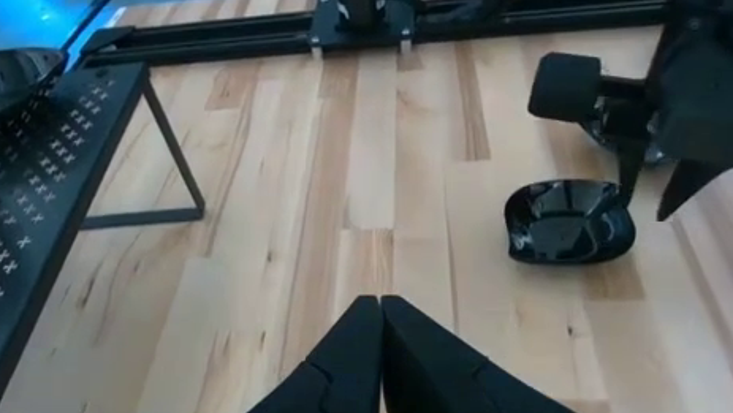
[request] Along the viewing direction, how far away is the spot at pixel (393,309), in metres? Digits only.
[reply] 0.097
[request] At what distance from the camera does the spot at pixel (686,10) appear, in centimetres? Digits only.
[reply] 29.8
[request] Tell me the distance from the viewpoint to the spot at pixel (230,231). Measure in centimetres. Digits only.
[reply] 44.8
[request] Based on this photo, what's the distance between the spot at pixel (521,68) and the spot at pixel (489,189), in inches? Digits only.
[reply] 7.5
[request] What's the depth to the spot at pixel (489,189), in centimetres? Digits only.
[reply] 45.4
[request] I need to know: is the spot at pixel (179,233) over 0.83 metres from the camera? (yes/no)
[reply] No
